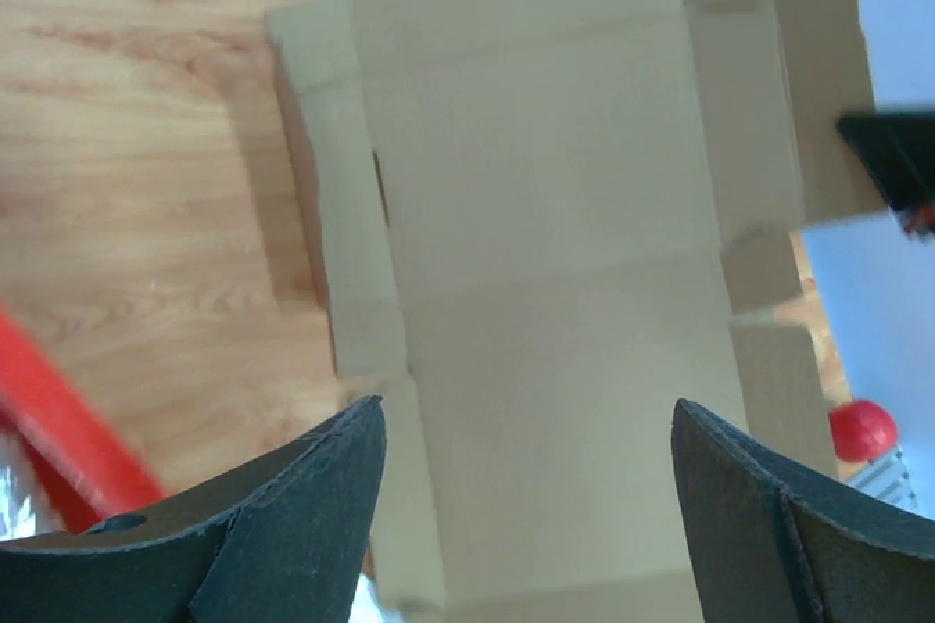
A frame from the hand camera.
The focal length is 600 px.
Operator: Take the box at x=568, y=158 as the reference point: in the frame, is the red basket at x=99, y=484 up or down from it?
[A] up
[B] down
Robot: [B] down
Operator: which direction in depth does the box at x=568, y=158 travel to get to the red basket at x=99, y=484: farther from the camera or closer to it?
[A] closer
[B] farther
Robot: [A] closer
Operator: Please indicate whether the gripper jaws are to the right or left of the red basket at x=99, y=484 in the image.
[A] left
[B] right
Robot: [B] right
Operator: From the gripper, is the box at x=568, y=158 toward the right or left edge of the image?
[A] right
[B] left
Robot: [A] right
